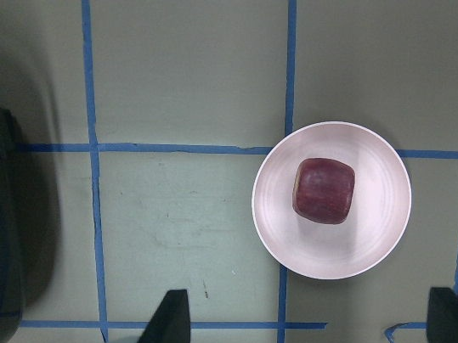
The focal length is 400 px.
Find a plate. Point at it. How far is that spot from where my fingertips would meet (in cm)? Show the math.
Where the fingertips would meet: pixel (307, 298), depth: about 15.9 cm
Plate: pixel (319, 250), depth: about 51.0 cm
Ahead = object depth - fingertip depth = 51.0 - 15.9 = 35.1 cm
Right of the fingertips: about 4.1 cm
Down from the fingertips: about 2.4 cm
Distance = sqrt(ahead^2 + right^2 + down^2) = sqrt(35.1^2 + 4.1^2 + 2.4^2) = 35.4 cm
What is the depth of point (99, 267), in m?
0.512
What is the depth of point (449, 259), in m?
0.532
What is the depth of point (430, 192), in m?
0.513
